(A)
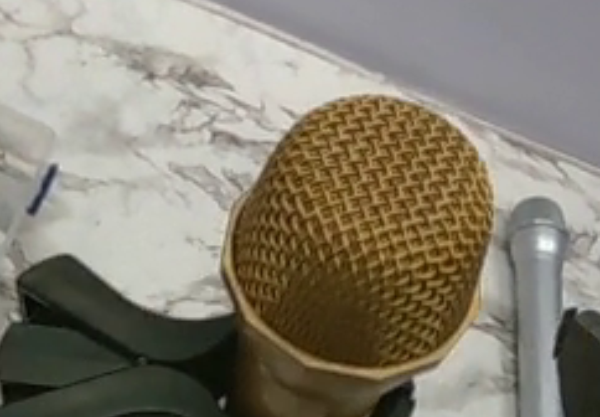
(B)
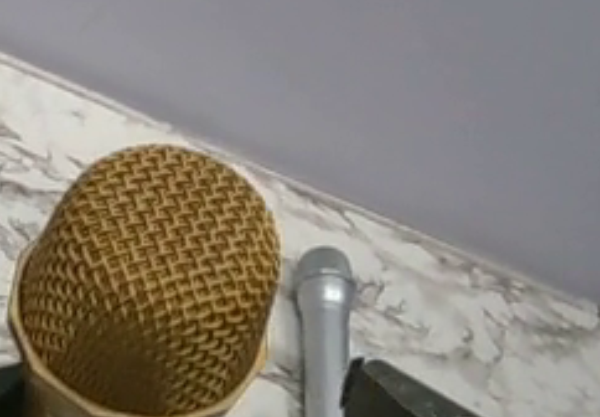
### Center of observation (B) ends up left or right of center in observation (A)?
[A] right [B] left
[A] right

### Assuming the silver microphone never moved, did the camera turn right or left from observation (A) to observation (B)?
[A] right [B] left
[A] right

